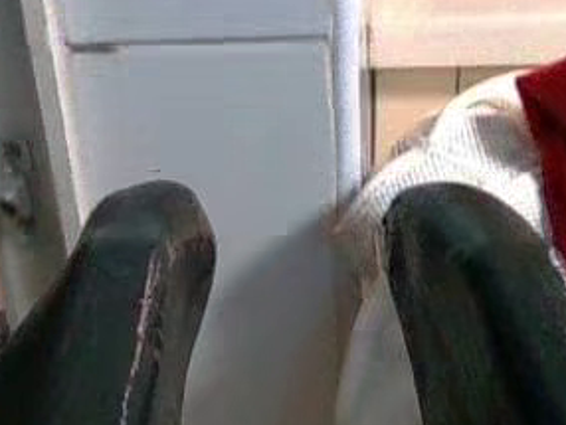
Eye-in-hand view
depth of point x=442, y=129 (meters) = 0.348
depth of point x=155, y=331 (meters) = 0.068
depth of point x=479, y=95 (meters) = 0.364
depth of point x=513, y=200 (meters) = 0.327
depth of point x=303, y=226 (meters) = 0.384
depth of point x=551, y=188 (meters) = 0.330
